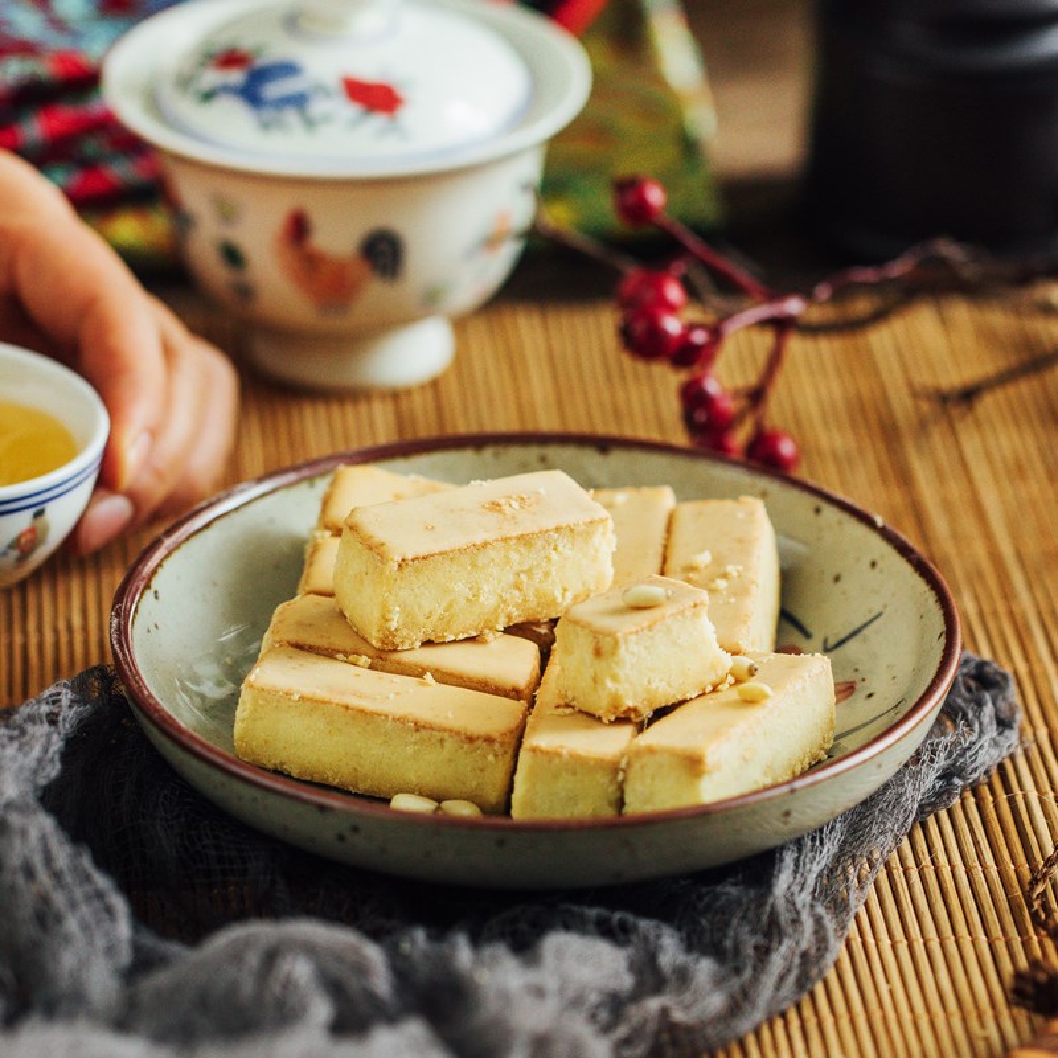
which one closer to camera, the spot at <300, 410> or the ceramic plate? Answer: Out of the spot at <300, 410> and the ceramic plate, closest to the camera is the ceramic plate.
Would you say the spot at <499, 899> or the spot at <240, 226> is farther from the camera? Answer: Seen from the camera, of the spot at <499, 899> and the spot at <240, 226> the further one is the spot at <240, 226>.
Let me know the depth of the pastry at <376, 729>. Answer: Along the camera's viewing axis, the pastry at <376, 729> is 451 mm out.
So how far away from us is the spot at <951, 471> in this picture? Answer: The camera depth at the spot at <951, 471> is 632 mm.
